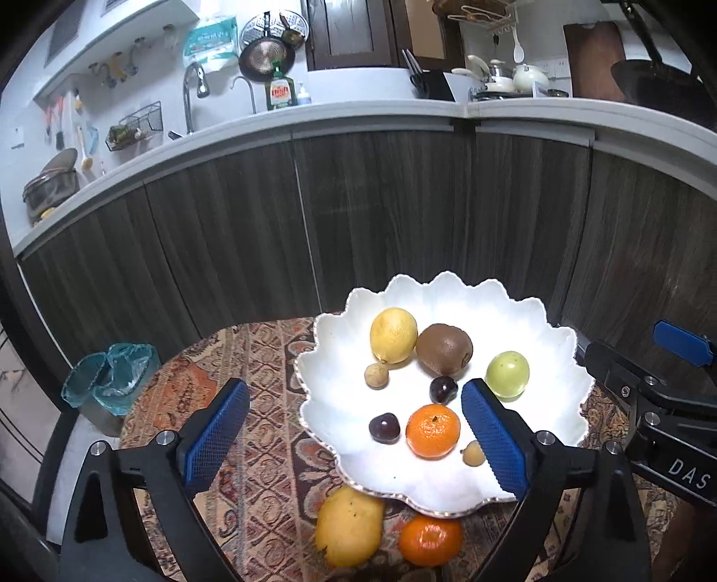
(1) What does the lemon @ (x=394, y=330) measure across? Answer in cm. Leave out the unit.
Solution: 5.1
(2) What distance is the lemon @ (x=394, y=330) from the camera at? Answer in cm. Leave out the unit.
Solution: 28.6
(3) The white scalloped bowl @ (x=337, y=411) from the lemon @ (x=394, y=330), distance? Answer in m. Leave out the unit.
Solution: 0.102
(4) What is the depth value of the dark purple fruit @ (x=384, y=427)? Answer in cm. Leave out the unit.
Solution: 21.8
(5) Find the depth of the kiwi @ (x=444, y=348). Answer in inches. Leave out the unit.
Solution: 10.3
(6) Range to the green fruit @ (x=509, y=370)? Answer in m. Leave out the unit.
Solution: 0.231
